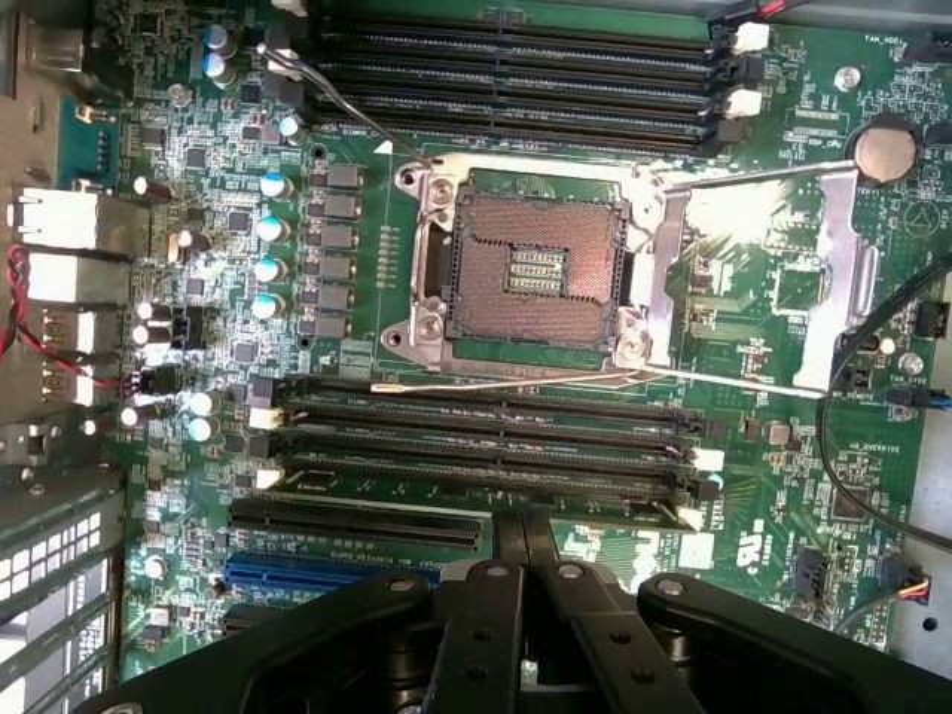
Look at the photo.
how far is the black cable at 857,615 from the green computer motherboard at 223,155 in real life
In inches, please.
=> Roughly 11.0 inches.
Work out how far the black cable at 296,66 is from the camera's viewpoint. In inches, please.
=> Roughly 7.3 inches.
